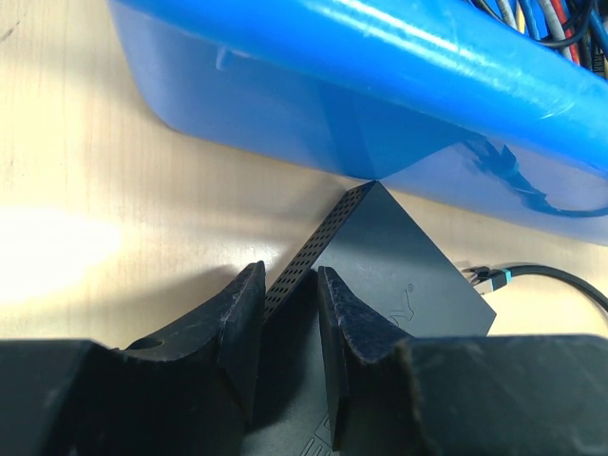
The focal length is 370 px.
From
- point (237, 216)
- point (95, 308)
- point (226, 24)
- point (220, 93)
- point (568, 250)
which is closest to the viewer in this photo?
point (226, 24)

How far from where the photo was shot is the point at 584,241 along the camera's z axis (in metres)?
0.259

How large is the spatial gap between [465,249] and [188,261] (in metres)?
0.156

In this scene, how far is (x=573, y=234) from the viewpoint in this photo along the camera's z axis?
0.232 m

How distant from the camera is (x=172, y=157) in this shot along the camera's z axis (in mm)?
152

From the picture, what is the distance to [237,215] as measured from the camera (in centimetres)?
16.2

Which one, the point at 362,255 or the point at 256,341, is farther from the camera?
the point at 362,255

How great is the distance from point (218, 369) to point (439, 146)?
9.7 centimetres

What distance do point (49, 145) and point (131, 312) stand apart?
68 millimetres

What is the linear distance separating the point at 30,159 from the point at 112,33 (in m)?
0.060

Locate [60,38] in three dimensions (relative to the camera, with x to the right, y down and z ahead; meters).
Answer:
(-0.093, -0.074, 0.139)

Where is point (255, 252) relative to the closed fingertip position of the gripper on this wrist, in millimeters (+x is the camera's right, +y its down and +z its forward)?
(-17, -8, 14)

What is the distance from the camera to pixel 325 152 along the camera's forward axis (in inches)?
5.71

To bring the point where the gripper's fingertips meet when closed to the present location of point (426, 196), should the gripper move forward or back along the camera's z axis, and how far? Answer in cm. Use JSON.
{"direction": "forward", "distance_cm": 4.6}

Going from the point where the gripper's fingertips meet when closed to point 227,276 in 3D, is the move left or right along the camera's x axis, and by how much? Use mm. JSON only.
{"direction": "left", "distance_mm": 28}

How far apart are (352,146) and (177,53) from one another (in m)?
0.067

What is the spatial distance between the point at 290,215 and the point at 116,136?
0.078 m

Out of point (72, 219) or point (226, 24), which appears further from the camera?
point (72, 219)

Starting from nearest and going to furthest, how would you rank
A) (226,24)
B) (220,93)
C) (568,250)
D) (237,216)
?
1. (226,24)
2. (220,93)
3. (237,216)
4. (568,250)

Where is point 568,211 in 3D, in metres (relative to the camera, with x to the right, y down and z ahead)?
(0.127, -0.011, 0.178)

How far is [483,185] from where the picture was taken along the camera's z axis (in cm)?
16.0

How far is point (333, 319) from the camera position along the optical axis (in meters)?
0.091

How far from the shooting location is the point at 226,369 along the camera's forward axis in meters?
0.077

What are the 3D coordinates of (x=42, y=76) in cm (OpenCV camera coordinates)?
(-9.7, -5.8, 13.5)

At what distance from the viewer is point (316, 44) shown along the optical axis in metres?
0.071

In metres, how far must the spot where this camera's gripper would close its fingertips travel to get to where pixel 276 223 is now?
0.029

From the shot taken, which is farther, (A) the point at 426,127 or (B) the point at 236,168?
(B) the point at 236,168
